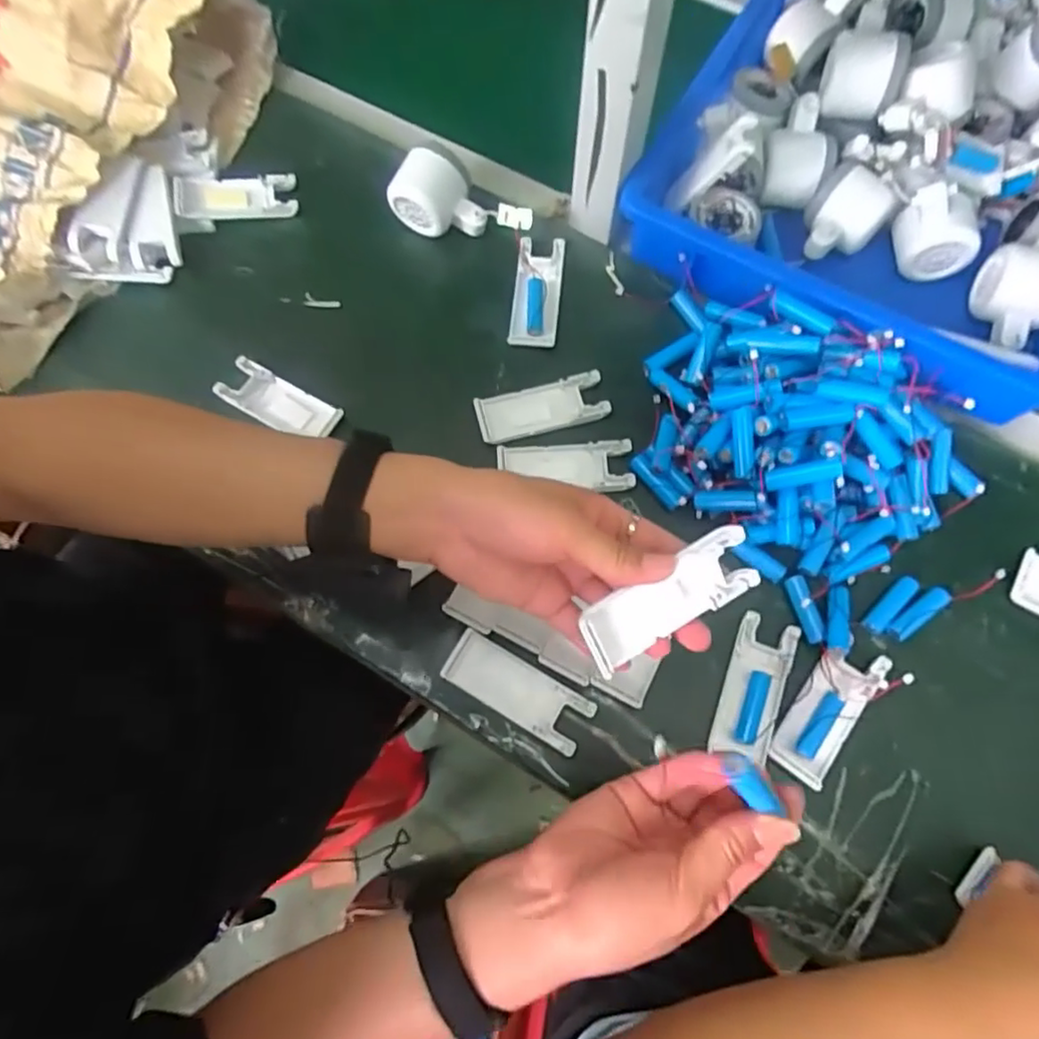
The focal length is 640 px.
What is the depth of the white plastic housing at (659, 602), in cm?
35.1
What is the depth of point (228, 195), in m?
0.580
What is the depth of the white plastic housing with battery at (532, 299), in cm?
53.9
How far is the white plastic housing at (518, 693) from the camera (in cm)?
44.1
